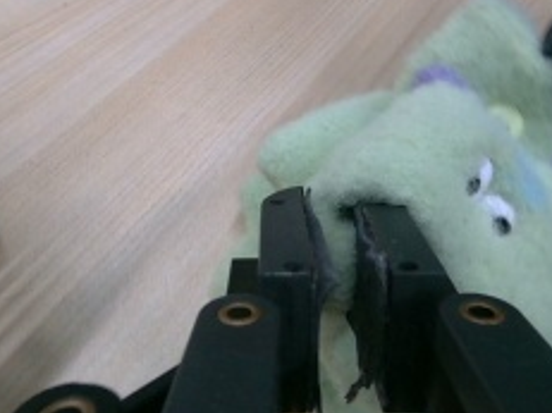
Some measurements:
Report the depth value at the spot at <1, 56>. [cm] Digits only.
19.4
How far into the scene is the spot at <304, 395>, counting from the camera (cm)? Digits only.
8.0
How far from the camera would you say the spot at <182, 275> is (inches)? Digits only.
6.5
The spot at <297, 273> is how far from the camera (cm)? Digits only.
7.8
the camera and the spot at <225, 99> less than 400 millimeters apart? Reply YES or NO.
YES
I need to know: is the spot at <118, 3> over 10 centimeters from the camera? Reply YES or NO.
YES
